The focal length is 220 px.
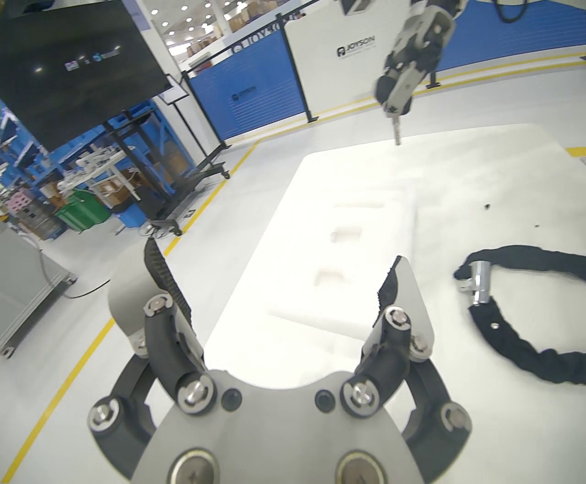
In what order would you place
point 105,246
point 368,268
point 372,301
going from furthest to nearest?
point 105,246
point 368,268
point 372,301

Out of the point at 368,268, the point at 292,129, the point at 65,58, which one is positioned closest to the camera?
the point at 368,268

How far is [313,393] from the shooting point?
0.06 meters

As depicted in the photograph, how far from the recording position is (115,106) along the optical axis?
175.6cm

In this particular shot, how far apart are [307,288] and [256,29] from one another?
3.42 m

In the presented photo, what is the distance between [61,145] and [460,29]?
3.58 metres

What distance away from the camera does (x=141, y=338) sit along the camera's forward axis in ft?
0.27

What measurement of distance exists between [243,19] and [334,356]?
4.25m

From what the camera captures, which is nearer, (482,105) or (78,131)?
(78,131)

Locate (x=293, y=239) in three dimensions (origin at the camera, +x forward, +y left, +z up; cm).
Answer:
(40.5, -2.4, 1.2)

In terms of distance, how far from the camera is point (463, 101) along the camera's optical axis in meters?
1.83

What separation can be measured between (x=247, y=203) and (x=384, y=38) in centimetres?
224.4

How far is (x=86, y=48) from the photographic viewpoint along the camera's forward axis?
1522 millimetres

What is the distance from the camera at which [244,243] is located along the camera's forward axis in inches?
61.61

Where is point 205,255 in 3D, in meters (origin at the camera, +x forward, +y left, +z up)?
(1.643, 0.558, -0.073)

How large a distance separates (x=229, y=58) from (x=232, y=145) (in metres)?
1.20

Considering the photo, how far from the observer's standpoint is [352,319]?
258mm

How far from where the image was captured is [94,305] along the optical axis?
5.785 feet

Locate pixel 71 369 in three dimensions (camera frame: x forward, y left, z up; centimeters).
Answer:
(132.2, 136.6, -80.7)

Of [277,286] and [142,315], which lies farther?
[277,286]

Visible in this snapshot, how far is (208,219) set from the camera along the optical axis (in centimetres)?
205.6

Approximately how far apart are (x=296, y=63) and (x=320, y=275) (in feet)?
10.32

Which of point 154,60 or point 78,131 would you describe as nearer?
point 78,131
